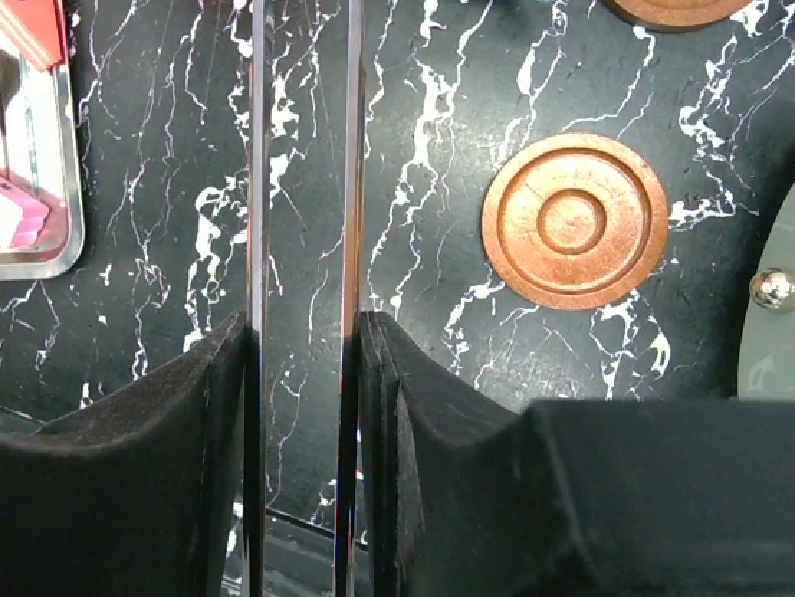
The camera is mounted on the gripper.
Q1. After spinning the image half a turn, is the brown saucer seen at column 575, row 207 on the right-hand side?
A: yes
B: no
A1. B

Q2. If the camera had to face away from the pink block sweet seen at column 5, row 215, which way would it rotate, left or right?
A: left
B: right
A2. B

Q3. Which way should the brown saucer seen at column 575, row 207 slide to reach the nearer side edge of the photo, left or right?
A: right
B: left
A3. A

